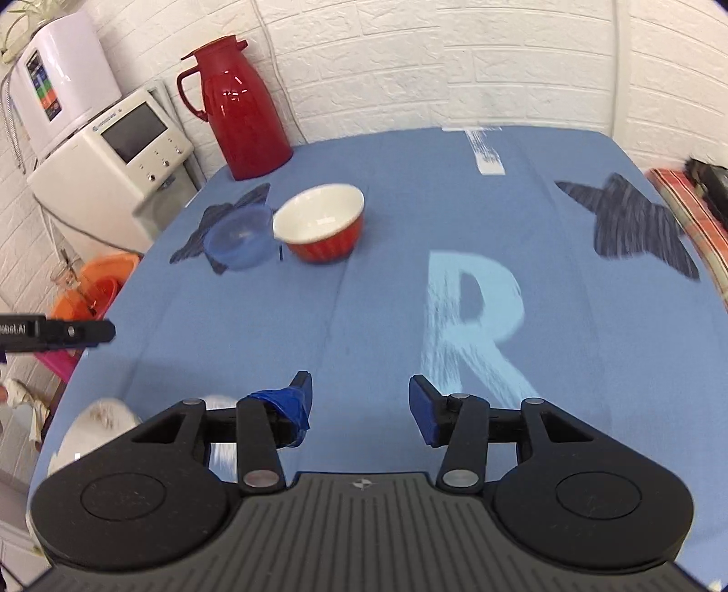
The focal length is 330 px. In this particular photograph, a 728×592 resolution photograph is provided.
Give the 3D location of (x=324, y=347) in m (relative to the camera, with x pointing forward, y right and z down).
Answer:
(0.314, -0.037, 0.047)

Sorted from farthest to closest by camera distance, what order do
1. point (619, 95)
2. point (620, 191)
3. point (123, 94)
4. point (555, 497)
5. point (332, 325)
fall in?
point (123, 94) → point (619, 95) → point (620, 191) → point (332, 325) → point (555, 497)

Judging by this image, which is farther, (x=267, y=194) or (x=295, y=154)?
(x=295, y=154)

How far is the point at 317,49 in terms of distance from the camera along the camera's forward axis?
51.8cm

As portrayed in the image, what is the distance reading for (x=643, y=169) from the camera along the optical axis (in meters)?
0.531

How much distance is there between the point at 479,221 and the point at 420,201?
8.9cm

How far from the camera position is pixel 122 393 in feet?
1.074

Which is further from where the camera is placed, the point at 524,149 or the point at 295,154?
the point at 295,154

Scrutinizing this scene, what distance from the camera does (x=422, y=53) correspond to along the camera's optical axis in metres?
0.499

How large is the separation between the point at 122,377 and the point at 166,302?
124 millimetres

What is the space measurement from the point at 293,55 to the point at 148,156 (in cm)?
37.1

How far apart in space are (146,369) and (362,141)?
54.4 cm

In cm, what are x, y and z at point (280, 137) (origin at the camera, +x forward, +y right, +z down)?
(61.1, -16.5, -31.8)

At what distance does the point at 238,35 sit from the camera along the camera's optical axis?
497 millimetres

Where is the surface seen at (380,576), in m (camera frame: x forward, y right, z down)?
(0.034, 0.002, 0.037)

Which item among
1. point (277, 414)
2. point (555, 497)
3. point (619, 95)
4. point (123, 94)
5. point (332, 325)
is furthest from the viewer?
point (123, 94)

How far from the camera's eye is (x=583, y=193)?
384 mm

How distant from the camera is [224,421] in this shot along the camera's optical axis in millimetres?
87

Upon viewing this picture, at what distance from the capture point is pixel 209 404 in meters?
0.296

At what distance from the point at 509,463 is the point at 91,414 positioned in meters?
0.405

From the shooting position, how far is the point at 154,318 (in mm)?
403

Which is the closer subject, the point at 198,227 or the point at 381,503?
the point at 381,503

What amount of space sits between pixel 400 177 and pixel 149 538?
51.4cm
